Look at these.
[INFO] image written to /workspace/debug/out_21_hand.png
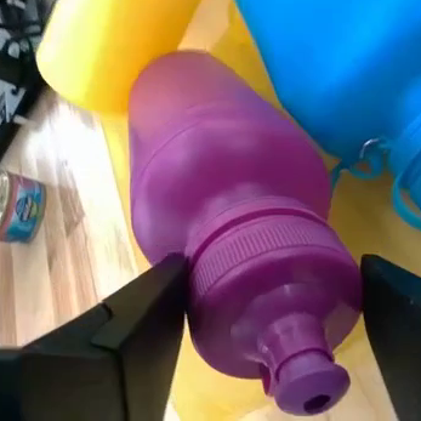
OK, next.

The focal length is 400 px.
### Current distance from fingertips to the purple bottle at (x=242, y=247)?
2.2 cm

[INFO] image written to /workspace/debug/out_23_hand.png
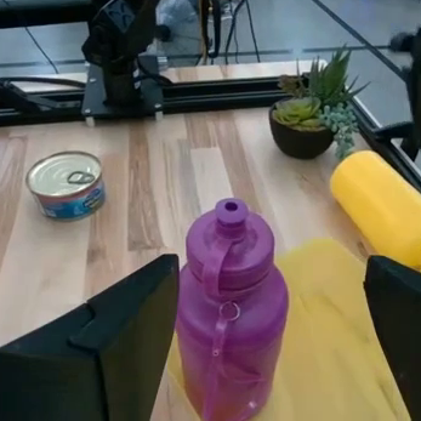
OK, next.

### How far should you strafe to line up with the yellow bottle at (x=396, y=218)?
right 15.4 cm

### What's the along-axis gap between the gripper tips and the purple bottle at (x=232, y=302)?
8.5 cm

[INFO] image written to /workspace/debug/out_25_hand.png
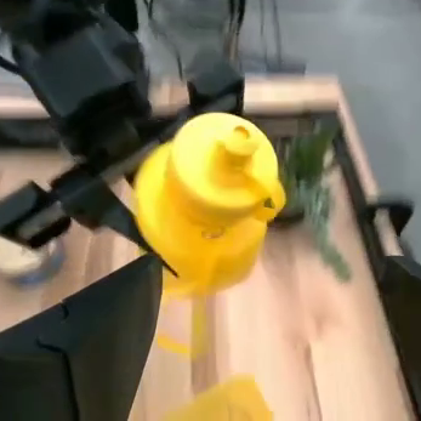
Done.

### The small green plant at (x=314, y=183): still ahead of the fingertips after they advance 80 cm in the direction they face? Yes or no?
no

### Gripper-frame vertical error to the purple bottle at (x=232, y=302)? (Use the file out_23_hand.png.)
down 6.8 cm

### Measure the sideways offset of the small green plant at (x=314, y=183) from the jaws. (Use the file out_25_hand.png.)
right 8.6 cm

